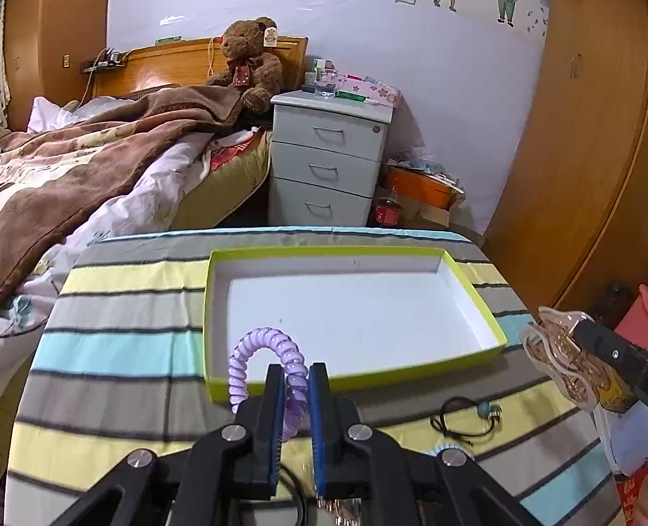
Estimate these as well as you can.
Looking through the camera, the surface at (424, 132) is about 129.2 cm away.
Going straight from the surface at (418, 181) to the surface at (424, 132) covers 29.0 cm.
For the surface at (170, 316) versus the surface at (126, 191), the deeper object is the surface at (126, 191).
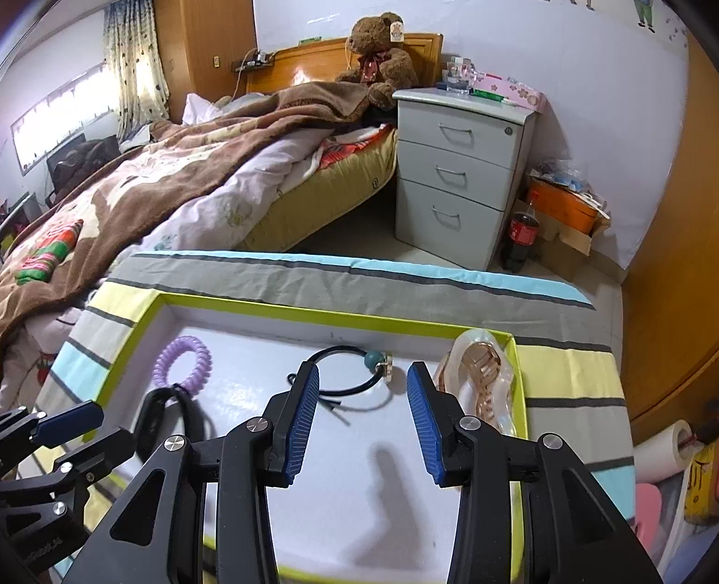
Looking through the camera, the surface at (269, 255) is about 27.4 cm away.
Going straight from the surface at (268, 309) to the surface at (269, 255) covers 10.2 cm.
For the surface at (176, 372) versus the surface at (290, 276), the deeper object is the surface at (290, 276).
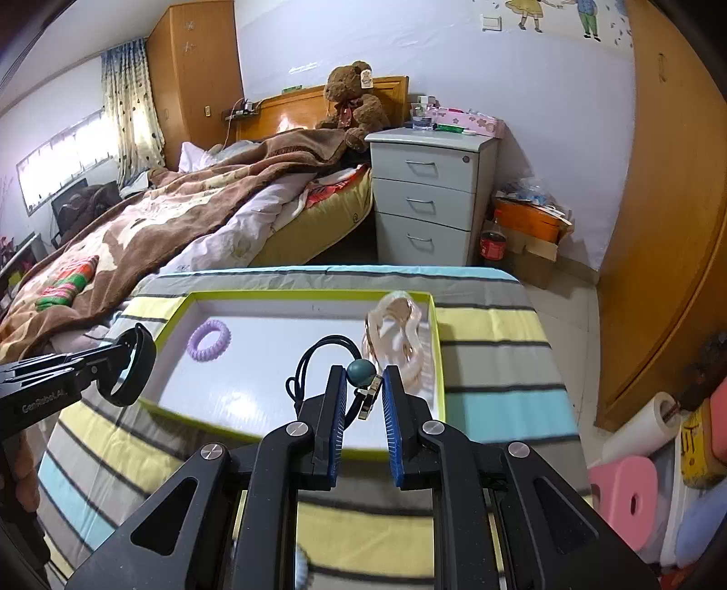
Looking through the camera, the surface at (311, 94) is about 128.1 cm away.
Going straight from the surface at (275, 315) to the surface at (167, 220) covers 81.5 cm.
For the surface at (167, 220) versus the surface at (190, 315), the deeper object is the surface at (167, 220).
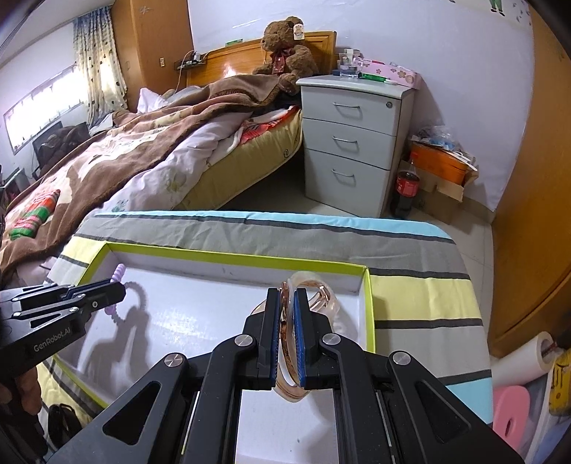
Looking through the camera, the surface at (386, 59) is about 80.4 cm away.
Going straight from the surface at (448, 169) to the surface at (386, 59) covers 62.6 cm.
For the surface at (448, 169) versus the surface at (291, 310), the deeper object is the surface at (448, 169).
